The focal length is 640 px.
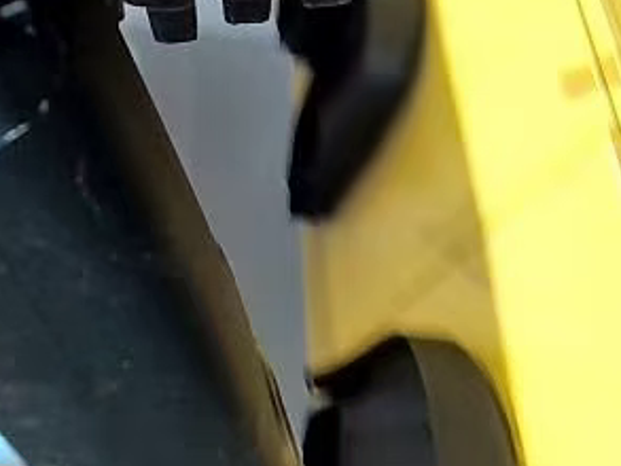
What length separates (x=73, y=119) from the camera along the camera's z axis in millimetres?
59

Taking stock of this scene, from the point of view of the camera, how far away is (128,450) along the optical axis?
0.264ft

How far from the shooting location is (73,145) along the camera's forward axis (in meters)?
0.06

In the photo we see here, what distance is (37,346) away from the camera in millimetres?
67

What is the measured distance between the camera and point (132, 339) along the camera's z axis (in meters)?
0.07

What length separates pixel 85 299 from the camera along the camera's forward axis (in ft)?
0.21

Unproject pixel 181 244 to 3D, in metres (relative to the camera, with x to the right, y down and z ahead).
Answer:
(-0.015, 0.001, 0.072)

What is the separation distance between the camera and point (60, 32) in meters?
0.05

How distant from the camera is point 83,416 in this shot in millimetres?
75

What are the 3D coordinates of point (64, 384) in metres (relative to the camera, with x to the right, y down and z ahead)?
(-0.028, 0.018, 0.071)

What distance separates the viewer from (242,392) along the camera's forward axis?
0.281 ft

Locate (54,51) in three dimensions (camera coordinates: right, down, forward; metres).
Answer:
(-0.023, -0.017, 0.054)
